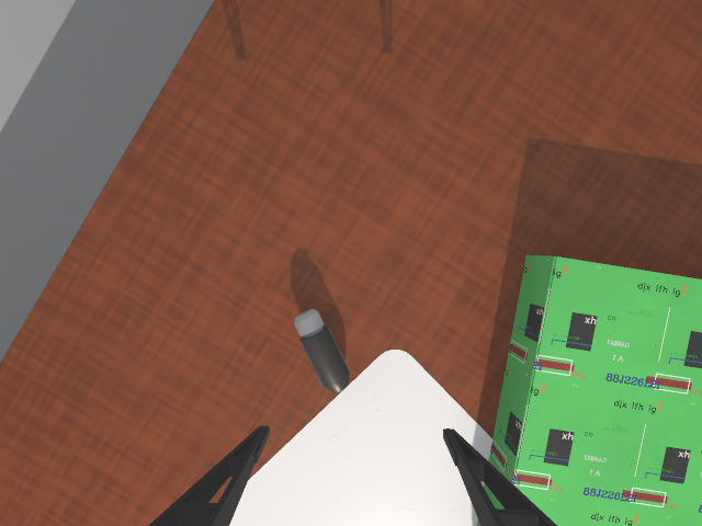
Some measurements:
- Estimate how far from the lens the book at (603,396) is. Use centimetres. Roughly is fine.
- 19 cm
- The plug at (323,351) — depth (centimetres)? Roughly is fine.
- 20 cm
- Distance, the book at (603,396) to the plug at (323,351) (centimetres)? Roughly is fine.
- 16 cm
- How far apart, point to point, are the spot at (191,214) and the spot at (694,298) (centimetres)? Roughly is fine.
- 30 cm
